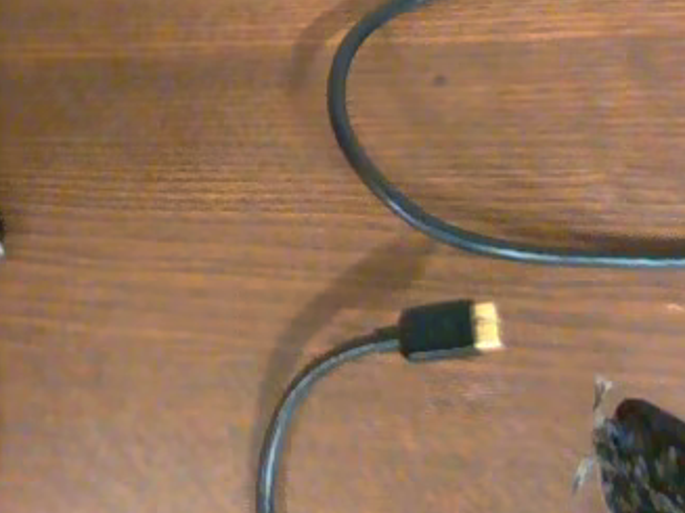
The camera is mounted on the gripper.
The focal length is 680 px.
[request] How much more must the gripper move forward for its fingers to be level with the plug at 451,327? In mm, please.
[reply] 89mm.
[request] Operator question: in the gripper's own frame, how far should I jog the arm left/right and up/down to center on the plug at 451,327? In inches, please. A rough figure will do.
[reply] Right by 2in; down by 2in.
